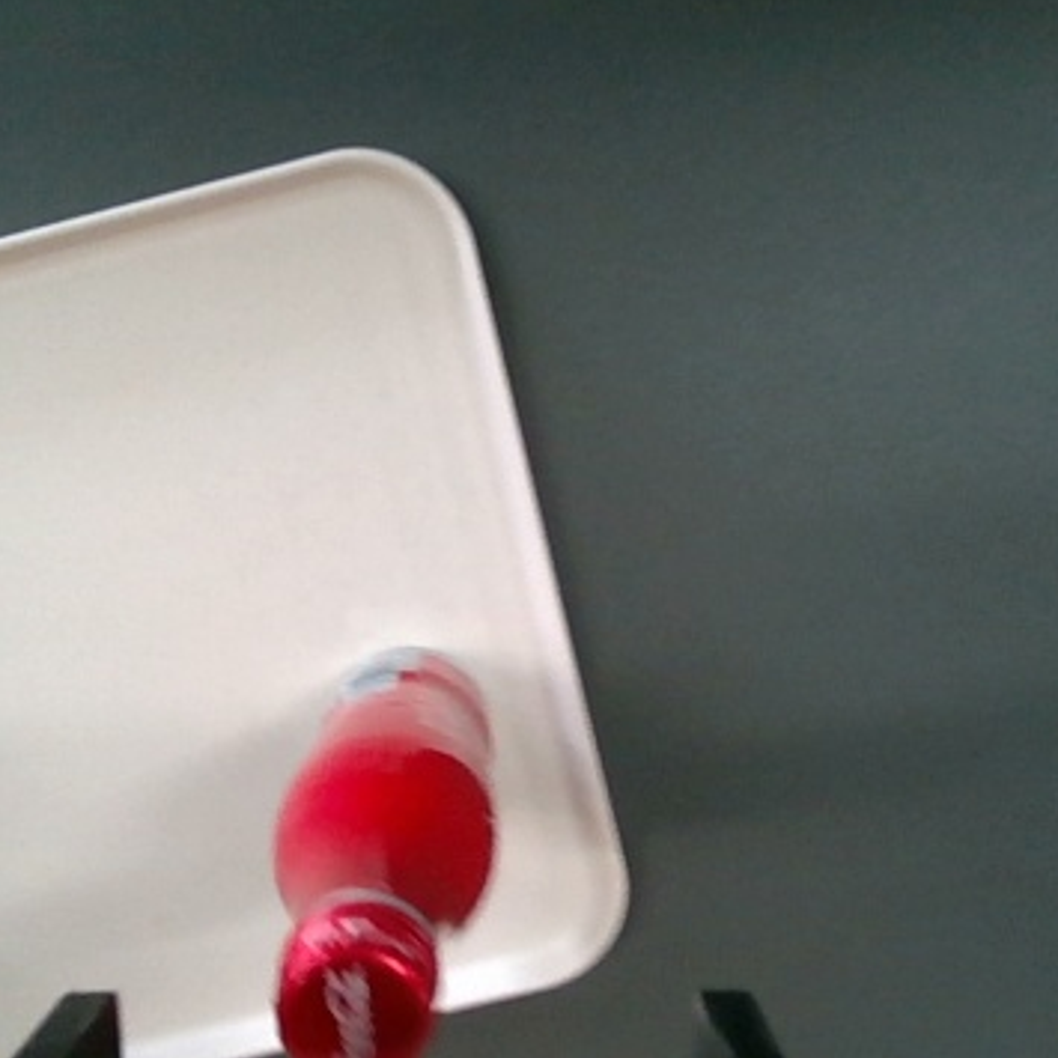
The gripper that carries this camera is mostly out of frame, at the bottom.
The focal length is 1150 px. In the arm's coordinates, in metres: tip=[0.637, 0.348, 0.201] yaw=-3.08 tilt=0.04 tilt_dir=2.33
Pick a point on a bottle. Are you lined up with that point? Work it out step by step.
Bottle: at (379, 868)
Spot straight below the gripper: (409, 836)
Error right in the picture ≈ -0.005 m
Error up in the picture ≈ -0.005 m
Picture right, in the arm's axes = (cos(yaw), sin(yaw)) = (cos(-3.08), sin(-3.08)) = (-0.998, -0.062)
Picture up, in the arm's axes = (-sin(yaw), cos(yaw)) = (0.062, -0.998)
Move = error right × picture right + error up × picture up = -0.005 × (-0.998, -0.062) + (-0.005) × (0.062, -0.998) = (0.005, 0.005) m
New position = tip + move = (0.637, 0.348) + (0.005, 0.005) = (0.642, 0.353) m
Distance to move = √(0.005² + 0.005²) = 0.007 m
Lined up (within 0.02 m)? 0.007 < 0.02, so yes
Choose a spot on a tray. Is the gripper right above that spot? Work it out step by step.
Tray: at (37, 600)
Spot straight below the gripper: (409, 836)
Error right in the picture ≈ -0.118 m
Error up in the picture ≈ 0.033 m
Picture right, in the arm's axes = (cos(yaw), sin(yaw)) = (cos(-3.08), sin(-3.08)) = (-0.998, -0.062)
Picture up, in the arm's axes = (-sin(yaw), cos(yaw)) = (0.062, -0.998)
Move = error right × picture right + error up × picture up = -0.118 × (-0.998, -0.062) + 0.033 × (0.062, -0.998) = (0.120, -0.026) m
New position = tip + move = (0.637, 0.348) + (0.120, -0.026) = (0.757, 0.322) m
Distance to move = √(0.120² + (-0.026)²) = 0.123 m
Lined up (within 0.02 m)? 0.123 ≥ 0.02, so no
